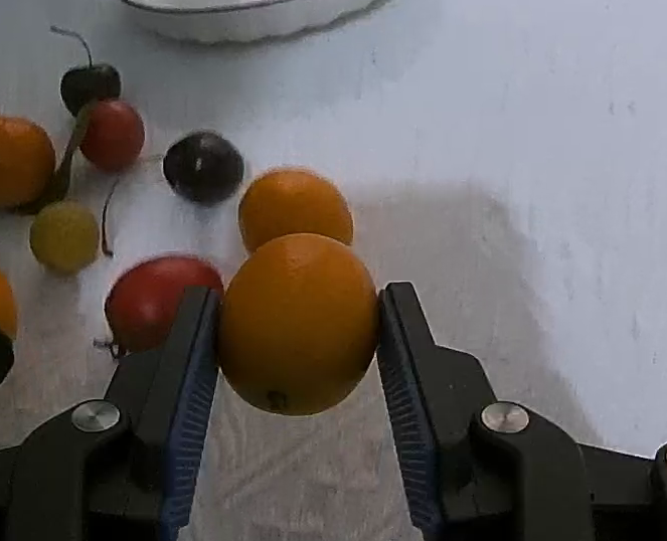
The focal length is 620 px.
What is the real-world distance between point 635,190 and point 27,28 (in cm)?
35.3

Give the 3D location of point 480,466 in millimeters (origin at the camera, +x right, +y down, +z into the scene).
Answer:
(20, 28, 82)

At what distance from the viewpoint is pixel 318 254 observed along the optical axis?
119 mm

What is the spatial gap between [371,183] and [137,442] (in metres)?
0.15

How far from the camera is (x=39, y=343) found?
18.5 centimetres

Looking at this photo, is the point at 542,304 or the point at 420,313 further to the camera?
the point at 542,304

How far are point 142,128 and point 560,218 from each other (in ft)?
0.52

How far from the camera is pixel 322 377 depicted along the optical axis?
0.374 feet

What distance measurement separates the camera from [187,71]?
0.900 ft

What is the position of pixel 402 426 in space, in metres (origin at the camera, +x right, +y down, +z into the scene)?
(0.011, 0.025, 0.097)

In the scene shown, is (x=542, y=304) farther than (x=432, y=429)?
Yes

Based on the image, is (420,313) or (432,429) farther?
(420,313)

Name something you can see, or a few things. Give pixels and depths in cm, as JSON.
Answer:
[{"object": "small red fruit", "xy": [113, 134], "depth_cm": 22.1}]

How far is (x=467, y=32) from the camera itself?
26.4 centimetres

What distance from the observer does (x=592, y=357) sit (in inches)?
6.17

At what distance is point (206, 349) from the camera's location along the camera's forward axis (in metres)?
0.11

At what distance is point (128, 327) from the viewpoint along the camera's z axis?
0.533 feet

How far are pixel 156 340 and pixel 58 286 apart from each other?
6.2cm
